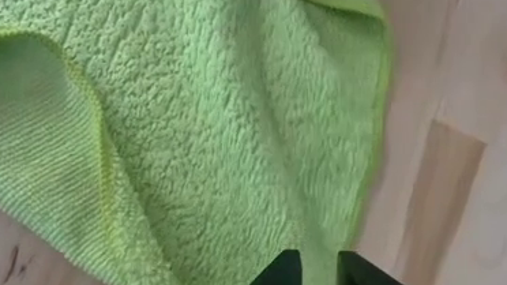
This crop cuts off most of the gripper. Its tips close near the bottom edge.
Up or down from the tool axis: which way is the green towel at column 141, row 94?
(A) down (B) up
(B) up
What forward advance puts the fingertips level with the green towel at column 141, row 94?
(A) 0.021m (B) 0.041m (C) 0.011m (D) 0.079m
(D) 0.079m
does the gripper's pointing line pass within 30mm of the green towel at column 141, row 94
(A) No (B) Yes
(A) No
